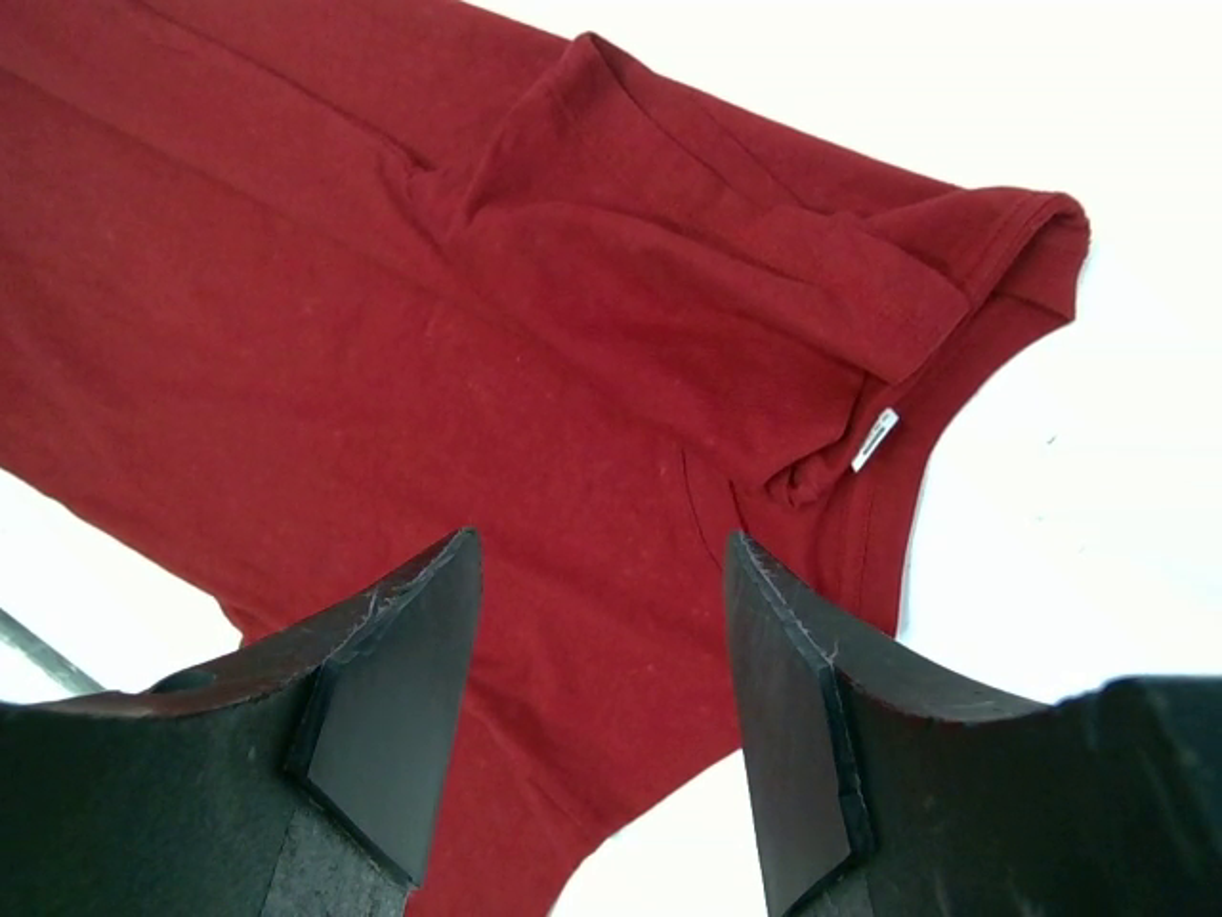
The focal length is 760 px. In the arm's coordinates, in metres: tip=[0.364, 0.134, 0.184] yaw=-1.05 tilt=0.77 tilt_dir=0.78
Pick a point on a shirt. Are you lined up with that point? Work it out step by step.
Shirt: at (380, 325)
Spot straight below the gripper: (713, 450)
Gap right in the picture ≈ -0.155 m
Gap up in the picture ≈ 0.051 m
Picture right, in the arm's axes = (cos(yaw), sin(yaw)) = (cos(-1.05), sin(-1.05)) = (0.498, -0.867)
Picture up, in the arm's axes = (-sin(yaw), cos(yaw)) = (0.867, 0.498)
Move = gap right * picture right + gap up * picture up = -0.155 * (0.498, -0.867) + 0.051 * (0.867, 0.498) = (-0.033, 0.160) m
New position = tip + move = (0.364, 0.134) + (-0.033, 0.160) = (0.331, 0.294) m
Length of the move = sqrt((-0.033)^2 + 0.160^2) = 0.163 m
Lined up (within 0.02 m)? 0.163 >= 0.02, so no
